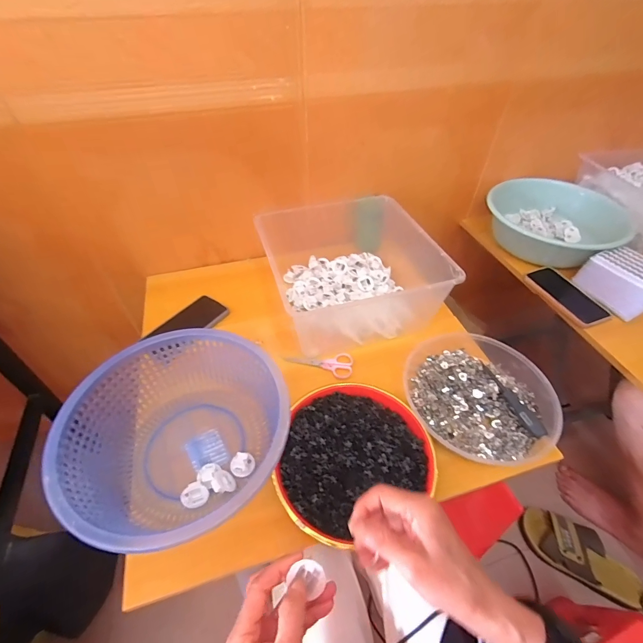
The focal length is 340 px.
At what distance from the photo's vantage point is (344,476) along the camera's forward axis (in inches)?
17.86

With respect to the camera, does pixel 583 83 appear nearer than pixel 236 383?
No

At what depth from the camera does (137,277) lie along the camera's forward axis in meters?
0.790

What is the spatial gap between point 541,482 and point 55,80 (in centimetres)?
136.7

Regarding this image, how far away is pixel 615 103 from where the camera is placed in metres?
0.897

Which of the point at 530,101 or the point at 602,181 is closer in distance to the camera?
the point at 602,181

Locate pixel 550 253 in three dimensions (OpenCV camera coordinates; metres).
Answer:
(0.508, -0.151, 0.760)

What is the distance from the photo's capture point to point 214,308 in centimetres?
72.4

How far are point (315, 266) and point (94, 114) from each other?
46.2 centimetres

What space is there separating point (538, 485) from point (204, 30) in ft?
4.126

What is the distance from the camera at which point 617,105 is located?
2.949ft

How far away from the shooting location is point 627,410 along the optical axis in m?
0.705

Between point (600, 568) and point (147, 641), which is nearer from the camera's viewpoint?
point (147, 641)

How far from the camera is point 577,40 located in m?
0.855

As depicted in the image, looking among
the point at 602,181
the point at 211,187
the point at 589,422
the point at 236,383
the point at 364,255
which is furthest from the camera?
the point at 589,422

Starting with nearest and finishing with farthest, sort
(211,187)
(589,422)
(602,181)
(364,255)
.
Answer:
1. (211,187)
2. (364,255)
3. (602,181)
4. (589,422)

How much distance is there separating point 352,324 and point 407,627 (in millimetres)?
438

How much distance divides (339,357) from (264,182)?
0.386 meters

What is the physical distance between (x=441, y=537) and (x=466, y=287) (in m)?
1.037

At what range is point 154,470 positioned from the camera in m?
0.481

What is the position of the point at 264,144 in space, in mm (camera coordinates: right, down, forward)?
(-109, -335, 648)

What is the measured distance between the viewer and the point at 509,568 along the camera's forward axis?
815 millimetres

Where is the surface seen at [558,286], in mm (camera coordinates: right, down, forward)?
(531, -78, 768)
